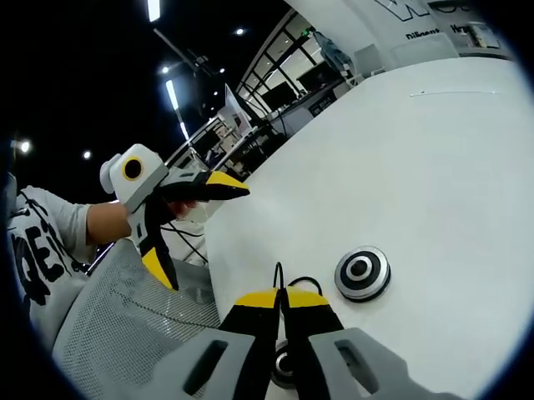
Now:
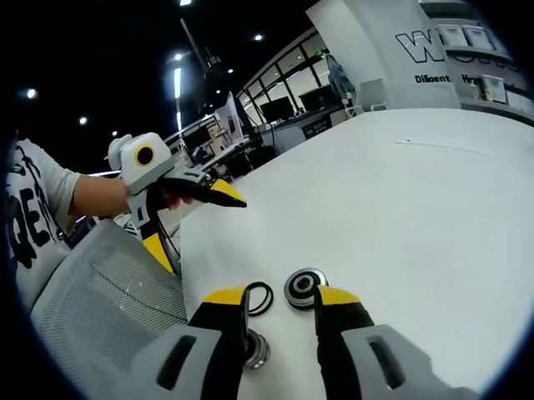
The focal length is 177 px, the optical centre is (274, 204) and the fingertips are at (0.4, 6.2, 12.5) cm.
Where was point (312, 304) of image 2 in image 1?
[374, 294]
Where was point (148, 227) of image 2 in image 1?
[148, 242]
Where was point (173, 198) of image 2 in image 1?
[178, 206]
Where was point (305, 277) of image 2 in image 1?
[360, 259]
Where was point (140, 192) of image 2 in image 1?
[138, 208]
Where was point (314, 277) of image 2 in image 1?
[371, 258]
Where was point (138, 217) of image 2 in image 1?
[138, 233]
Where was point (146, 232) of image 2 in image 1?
[145, 248]
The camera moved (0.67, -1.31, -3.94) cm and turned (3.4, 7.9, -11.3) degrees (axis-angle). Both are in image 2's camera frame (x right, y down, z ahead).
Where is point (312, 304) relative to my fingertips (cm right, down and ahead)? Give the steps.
In image 1: (374, 294)
Lens distortion: too large to triangulate
Depth ≈ 13.8 cm
Right of the camera ≈ 3.4 cm
Down from the camera ≈ 9.0 cm
From the fingertips = (right, down, depth) − fingertips = (3.4, 9.0, 13.8) − (0.4, 6.2, 12.5) = (3.0, 2.8, 1.3) cm
Between the fingers? no
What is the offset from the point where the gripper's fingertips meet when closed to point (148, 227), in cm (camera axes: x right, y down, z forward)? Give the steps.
In image 1: (148, 242)
Lens distortion: too large to triangulate
Depth ≈ 15.5 cm
Right of the camera ≈ -13.5 cm
Down from the camera ≈ 2.4 cm
From the fingertips = (right, down, depth) − fingertips = (-13.5, 2.4, 15.5) − (0.4, 6.2, 12.5) = (-13.9, -3.8, 3.0) cm
Between the fingers? no
